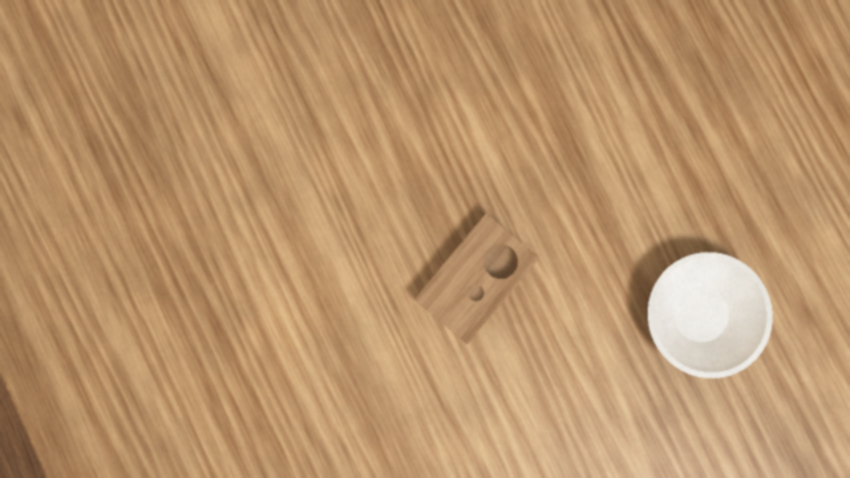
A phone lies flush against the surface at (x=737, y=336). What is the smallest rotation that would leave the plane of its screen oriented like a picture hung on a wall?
about 53 deg
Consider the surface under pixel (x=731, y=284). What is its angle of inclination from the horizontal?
about 38 deg
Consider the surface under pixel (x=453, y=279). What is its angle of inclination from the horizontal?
about 0 deg
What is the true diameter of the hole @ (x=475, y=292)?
about 1 centimeter
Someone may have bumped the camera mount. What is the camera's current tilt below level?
about 86 deg
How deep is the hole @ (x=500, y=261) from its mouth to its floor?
about 1 centimeter
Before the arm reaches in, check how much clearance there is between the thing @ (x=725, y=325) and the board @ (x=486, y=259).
about 8 centimeters
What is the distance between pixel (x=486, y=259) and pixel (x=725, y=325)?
about 18 centimeters
